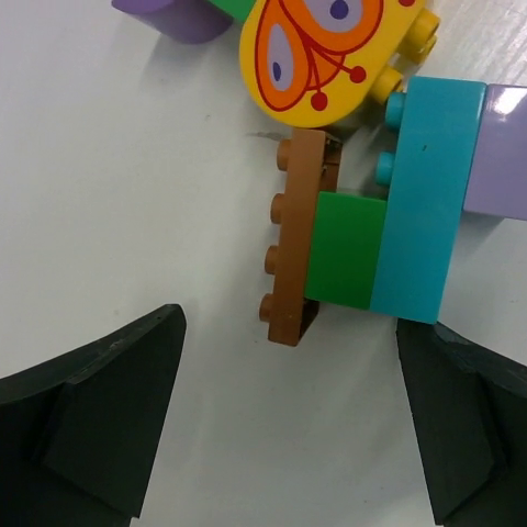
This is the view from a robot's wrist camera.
How far does the hand need to go straight ahead to be even with the purple brick at x=523, y=123 (metres)?
about 0.010 m
Exercise: find the lateral displacement from the fingertips to the purple brick at x=523, y=123. [metres]
right by 0.059 m
Measure the gap from the fingertips to the green brick at x=349, y=222. [metres]
about 0.046 m
